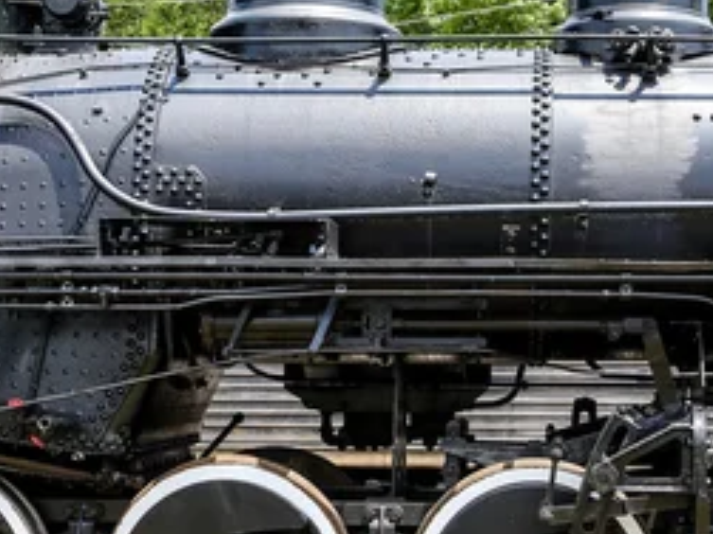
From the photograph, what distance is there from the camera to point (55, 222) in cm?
683

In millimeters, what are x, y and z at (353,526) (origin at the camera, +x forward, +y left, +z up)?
(6950, 13, -1224)

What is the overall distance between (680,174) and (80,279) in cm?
280

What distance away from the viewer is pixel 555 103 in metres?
6.86

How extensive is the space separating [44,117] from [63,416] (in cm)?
141

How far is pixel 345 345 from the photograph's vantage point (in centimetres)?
675

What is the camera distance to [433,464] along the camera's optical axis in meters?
7.32

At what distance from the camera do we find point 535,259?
6.60m

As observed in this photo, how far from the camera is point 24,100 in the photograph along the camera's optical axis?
6.73 meters

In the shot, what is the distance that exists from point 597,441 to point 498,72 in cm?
185

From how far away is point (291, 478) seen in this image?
265 inches

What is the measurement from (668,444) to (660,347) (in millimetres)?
444

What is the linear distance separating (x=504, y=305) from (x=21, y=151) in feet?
7.86

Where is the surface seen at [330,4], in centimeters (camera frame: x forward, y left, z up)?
(754, 13, 136)

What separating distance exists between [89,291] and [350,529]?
5.50 feet

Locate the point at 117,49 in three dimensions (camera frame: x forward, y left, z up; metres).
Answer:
(7.67, 1.26, 1.15)

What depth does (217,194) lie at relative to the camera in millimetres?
6801

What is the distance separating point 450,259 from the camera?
21.7ft
